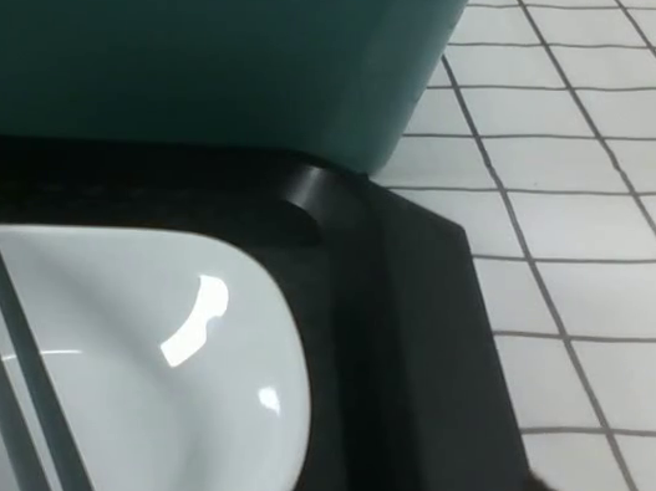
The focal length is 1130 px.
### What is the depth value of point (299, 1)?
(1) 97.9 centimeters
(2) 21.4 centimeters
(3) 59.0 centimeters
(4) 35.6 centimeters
(4)

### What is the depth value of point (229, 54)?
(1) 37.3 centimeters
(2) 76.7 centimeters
(1)

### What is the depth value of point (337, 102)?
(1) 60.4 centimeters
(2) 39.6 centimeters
(2)

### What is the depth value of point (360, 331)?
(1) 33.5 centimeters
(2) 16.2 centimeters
(1)

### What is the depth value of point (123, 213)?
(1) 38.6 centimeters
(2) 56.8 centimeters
(1)

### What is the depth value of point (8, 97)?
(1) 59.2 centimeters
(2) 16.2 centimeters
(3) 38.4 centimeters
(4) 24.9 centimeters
(3)

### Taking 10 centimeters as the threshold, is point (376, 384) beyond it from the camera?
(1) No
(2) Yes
(2)

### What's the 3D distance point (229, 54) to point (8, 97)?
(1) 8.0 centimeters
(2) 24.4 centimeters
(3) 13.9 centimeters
(1)

